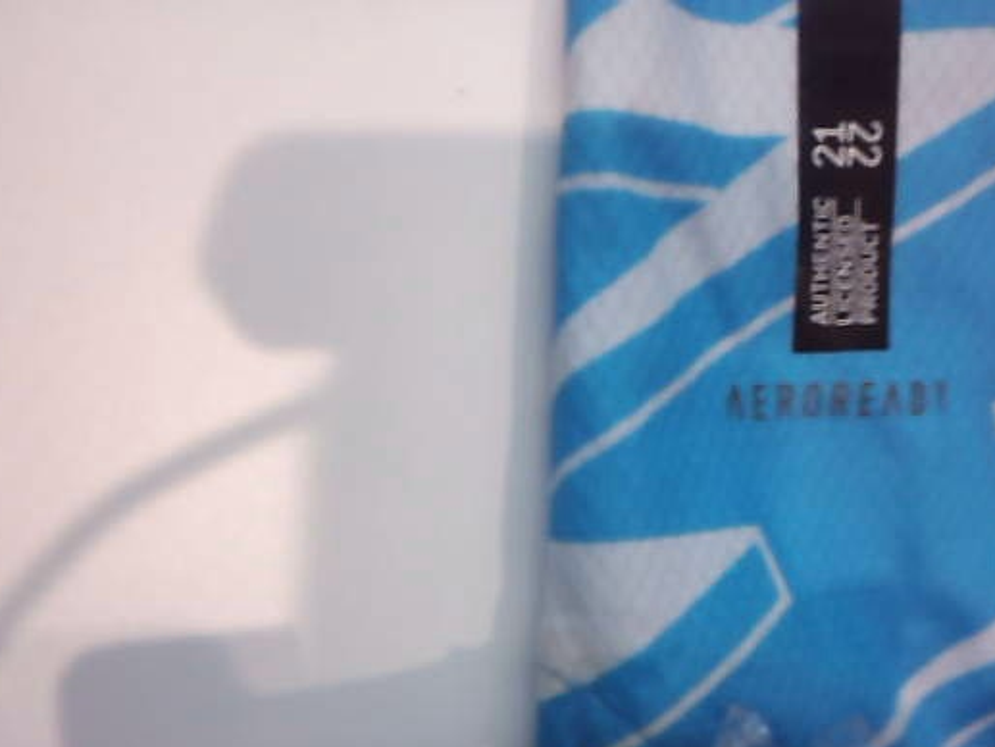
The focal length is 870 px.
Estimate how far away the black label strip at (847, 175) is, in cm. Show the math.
Physical span ~ 1.5 cm
Edges: (799, 175), (894, 176)
Span in pixels = sqrt((894 - 799)**2 + (176 - 175)**2) = 95 px
Depth = focal length * physical span / span in pixels = 870 * 1.5 / 95 = 13.7 cm
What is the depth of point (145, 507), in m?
0.116
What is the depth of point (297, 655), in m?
0.123
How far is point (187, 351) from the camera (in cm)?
11.5
